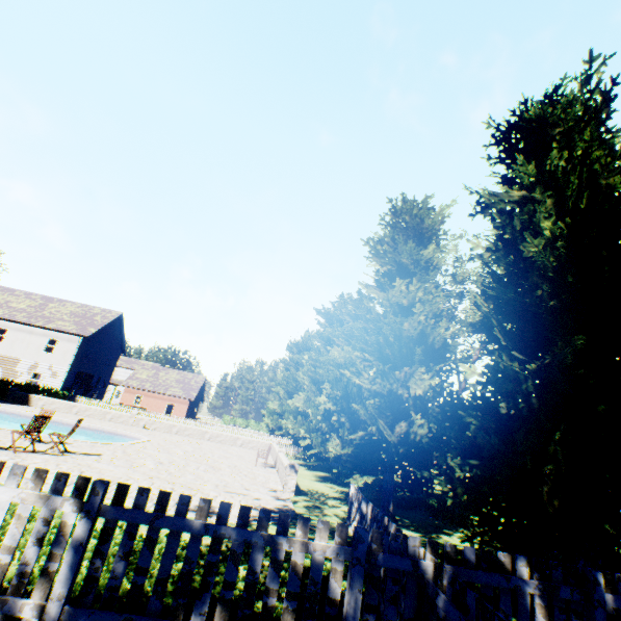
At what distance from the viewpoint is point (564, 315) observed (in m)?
6.69

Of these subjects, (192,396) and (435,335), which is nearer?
(435,335)

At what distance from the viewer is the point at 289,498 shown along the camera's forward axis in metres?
11.3

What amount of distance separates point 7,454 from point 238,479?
7.19m

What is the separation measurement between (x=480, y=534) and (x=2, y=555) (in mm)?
6608

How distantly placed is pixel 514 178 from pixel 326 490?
13737mm

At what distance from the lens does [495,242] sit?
7.92m

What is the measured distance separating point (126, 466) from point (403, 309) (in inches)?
443

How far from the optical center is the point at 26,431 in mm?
10132

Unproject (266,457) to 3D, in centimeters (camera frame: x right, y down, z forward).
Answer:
(-231, 782, 1790)

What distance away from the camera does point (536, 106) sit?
358 inches

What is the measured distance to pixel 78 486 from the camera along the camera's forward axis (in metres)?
3.30

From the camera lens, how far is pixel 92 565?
3131 millimetres

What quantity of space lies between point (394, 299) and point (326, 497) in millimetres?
8304

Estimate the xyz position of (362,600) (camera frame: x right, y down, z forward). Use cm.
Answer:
(81, 447, 521)

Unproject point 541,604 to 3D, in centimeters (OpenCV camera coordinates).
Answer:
(246, 312, 360)

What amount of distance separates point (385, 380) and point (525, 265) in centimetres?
583

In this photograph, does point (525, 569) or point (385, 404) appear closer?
point (525, 569)

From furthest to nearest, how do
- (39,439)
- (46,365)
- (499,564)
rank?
(46,365)
(39,439)
(499,564)

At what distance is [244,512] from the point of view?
11.3 feet

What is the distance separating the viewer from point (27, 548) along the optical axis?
10.2ft

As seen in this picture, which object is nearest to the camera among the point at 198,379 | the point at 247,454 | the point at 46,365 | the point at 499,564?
the point at 499,564

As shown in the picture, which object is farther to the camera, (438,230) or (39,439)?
(438,230)
